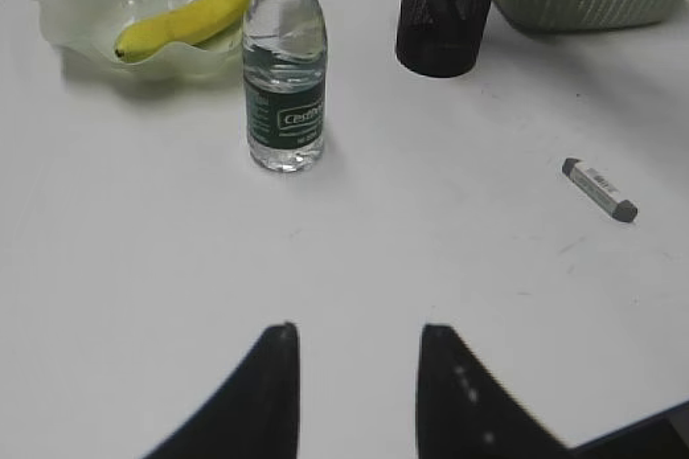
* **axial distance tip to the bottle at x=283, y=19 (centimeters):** 32.2
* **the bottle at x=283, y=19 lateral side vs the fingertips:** left
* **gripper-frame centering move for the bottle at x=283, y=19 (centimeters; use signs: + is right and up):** -4.2, 3.3
